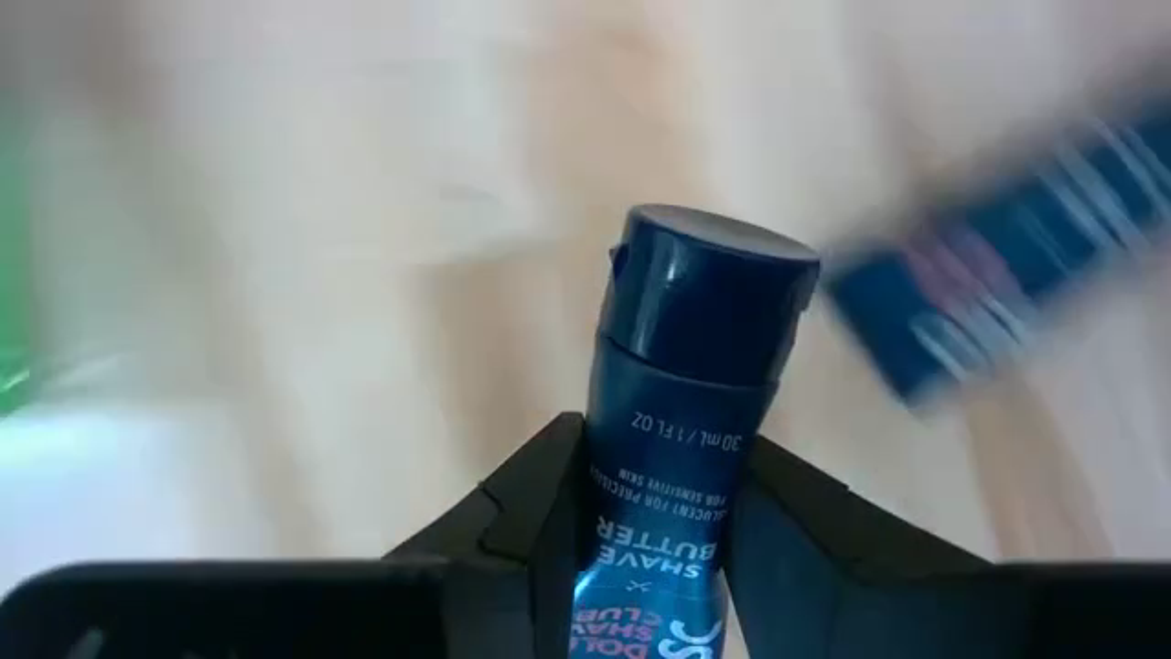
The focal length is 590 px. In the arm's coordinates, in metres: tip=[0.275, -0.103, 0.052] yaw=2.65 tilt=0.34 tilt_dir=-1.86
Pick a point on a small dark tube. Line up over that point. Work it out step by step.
Small dark tube: pixel (705, 348)
Going straight down, the gripper lands at: (645, 437)
Error right in the picture ≈ 0.007 m
Error up in the picture ≈ 0.017 m
Picture right, in the arm's axes = (cos(yaw), sin(yaw)) = (cos(2.65), sin(2.65)) = (-0.882, 0.472)
Picture up, in the arm's axes = (-sin(yaw), cos(yaw)) = (-0.472, -0.882)
Move = error right * picture right + error up * picture up = 0.007 * (-0.882, 0.472) + 0.017 * (-0.472, -0.882) = (-0.014, -0.012) m
New position = tip + move = (0.275, -0.103) + (-0.014, -0.012) = (0.261, -0.115) m
Length of the move = sqrt((-0.014)^2 + (-0.012)^2) = 0.018 m
Lined up before moving (within 0.02 m)? 0.018 < 0.02, so yes
